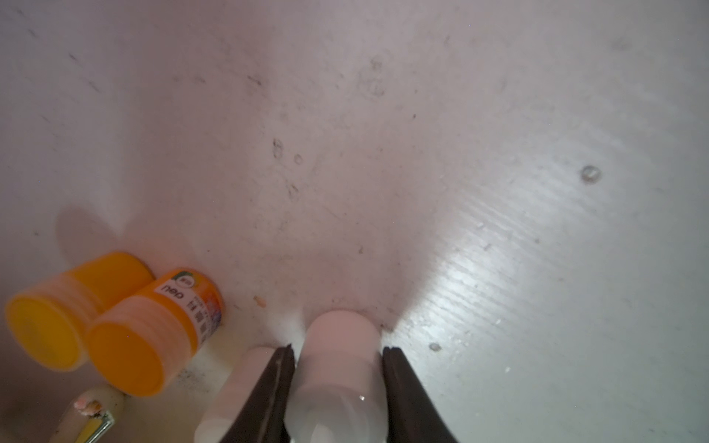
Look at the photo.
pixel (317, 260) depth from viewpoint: 10.2 centimetres
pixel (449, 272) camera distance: 9.4 centimetres
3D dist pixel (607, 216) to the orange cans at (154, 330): 15.5 centimetres
